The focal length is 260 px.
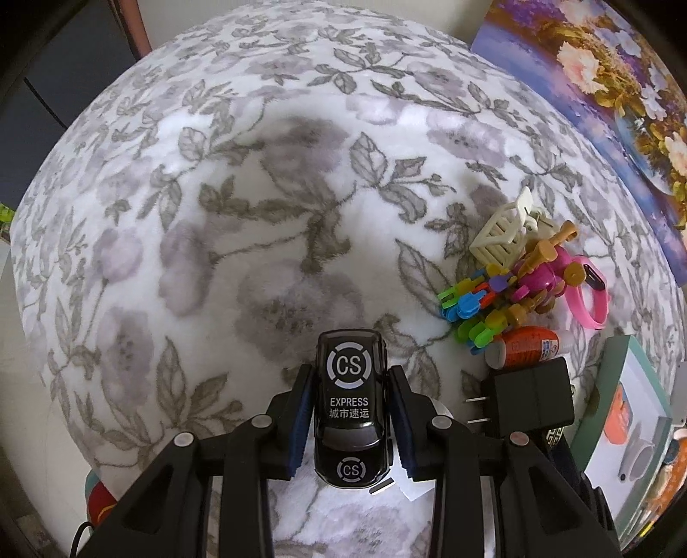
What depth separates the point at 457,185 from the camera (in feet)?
0.541

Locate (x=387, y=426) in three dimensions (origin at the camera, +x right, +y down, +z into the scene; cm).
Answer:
(1.6, 5.0, 9.5)

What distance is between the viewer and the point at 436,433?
0.227 feet

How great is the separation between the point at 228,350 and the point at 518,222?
0.177 meters

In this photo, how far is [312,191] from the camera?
15.5cm

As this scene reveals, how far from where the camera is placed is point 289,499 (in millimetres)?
121

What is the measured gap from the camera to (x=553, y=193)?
0.171 meters

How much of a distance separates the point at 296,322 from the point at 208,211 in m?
0.095

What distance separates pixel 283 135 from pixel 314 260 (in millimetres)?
104

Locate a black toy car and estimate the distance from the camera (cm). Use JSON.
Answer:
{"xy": [349, 434], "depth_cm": 8.7}

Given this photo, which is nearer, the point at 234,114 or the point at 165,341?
the point at 165,341

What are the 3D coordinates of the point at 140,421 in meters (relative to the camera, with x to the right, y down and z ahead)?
(-0.138, 0.079, 0.121)

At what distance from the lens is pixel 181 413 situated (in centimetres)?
12.6

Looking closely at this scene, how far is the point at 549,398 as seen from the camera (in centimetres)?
10.5

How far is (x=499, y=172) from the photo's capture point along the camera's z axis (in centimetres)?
17.1

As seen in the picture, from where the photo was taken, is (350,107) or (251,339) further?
(350,107)

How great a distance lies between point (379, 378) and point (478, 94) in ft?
0.988
